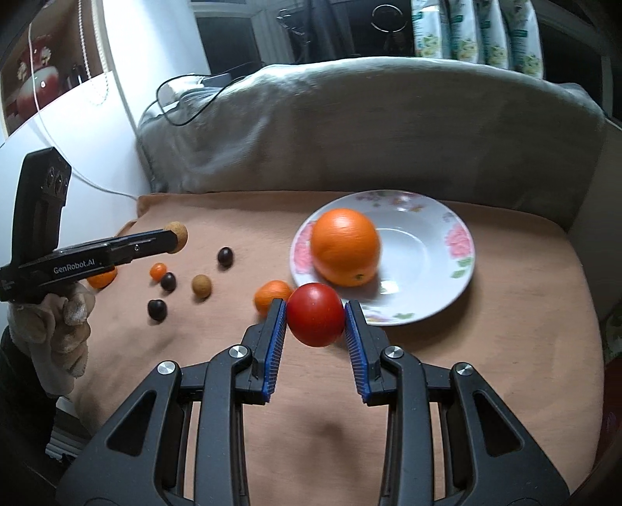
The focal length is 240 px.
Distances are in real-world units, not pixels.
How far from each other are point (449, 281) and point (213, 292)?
24.6cm

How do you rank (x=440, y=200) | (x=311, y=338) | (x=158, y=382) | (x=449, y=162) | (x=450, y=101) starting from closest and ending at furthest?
1. (x=158, y=382)
2. (x=311, y=338)
3. (x=450, y=101)
4. (x=449, y=162)
5. (x=440, y=200)

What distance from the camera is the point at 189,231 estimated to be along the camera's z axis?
0.369m

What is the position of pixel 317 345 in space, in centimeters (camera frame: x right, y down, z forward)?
(0.2, 4.9, 11.2)

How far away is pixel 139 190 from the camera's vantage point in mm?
470

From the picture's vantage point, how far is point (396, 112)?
0.722 feet

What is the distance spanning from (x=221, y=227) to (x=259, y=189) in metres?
0.083

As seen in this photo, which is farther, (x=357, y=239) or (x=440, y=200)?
(x=440, y=200)

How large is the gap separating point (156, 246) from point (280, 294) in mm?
114

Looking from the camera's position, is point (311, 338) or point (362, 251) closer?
point (311, 338)

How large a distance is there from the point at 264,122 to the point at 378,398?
30.9 cm

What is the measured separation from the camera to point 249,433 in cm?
13.6

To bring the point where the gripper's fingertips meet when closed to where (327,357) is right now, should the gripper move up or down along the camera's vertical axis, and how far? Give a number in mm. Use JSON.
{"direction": "down", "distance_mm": 54}

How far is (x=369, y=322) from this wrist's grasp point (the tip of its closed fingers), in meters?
0.058

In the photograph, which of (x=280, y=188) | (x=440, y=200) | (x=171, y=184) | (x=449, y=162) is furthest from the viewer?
(x=171, y=184)

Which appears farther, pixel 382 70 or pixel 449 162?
pixel 449 162

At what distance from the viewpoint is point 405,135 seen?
234mm

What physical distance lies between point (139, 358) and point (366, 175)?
14.03 inches

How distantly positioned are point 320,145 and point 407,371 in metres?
0.269

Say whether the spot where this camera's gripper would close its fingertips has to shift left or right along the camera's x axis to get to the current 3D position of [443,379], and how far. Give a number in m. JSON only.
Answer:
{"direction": "right", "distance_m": 0.045}

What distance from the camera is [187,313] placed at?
0.793 ft

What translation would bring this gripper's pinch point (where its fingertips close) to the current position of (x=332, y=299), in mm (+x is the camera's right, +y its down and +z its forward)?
(9, -11, -15)

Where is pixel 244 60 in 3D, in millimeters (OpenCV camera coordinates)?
(-285, -775, 749)

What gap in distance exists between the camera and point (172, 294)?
10.58 inches

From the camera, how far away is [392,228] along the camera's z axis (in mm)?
260

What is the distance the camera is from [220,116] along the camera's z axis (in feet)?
0.993

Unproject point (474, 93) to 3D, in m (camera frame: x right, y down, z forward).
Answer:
(0.166, -0.157, 0.166)
